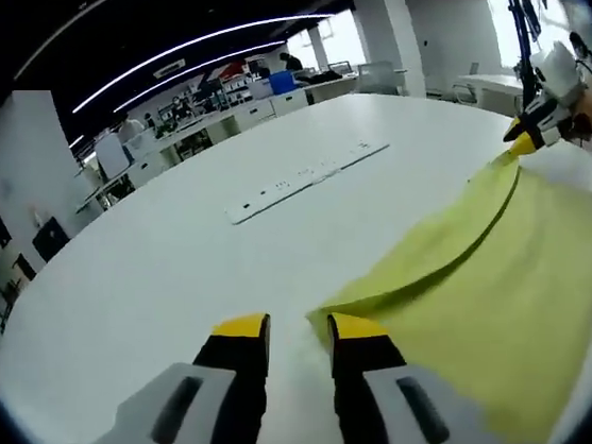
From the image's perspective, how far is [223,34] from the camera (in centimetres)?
399.6

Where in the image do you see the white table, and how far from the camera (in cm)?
[190,269], 24.0 cm

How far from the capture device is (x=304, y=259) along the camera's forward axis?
0.674 feet

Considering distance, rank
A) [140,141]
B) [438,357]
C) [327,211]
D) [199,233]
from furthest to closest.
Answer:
1. [140,141]
2. [199,233]
3. [327,211]
4. [438,357]

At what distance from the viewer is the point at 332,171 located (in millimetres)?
326

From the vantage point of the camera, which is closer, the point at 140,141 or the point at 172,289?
the point at 172,289

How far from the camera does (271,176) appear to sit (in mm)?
373

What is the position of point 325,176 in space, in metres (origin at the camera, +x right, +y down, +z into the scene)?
(0.043, -0.065, 0.319)

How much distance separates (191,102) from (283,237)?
6047mm

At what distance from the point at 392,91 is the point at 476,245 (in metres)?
2.626

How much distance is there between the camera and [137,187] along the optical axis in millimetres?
1668

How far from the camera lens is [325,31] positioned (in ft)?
14.735

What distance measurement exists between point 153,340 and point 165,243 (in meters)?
0.173

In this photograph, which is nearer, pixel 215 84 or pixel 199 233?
pixel 199 233

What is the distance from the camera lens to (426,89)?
372.1cm

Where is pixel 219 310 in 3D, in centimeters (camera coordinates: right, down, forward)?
(-6.9, 8.0, 18.2)

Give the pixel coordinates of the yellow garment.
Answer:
(499, 290)

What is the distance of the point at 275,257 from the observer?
0.719 feet

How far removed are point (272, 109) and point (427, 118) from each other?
1.900m
